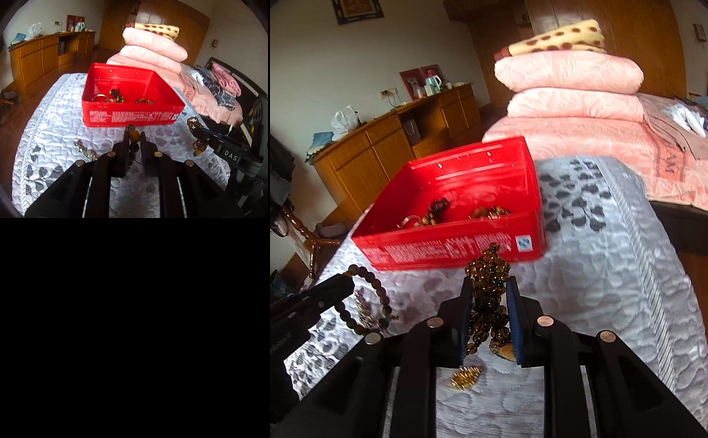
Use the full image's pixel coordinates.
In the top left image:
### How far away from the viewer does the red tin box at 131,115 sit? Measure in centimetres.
21.2 cm

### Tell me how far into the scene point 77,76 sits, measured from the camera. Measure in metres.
0.354 m

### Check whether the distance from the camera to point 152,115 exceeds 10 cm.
yes

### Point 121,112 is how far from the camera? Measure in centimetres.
19.9 cm

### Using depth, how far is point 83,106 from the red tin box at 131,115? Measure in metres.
0.096 m

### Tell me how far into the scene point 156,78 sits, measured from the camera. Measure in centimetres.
38.6 cm

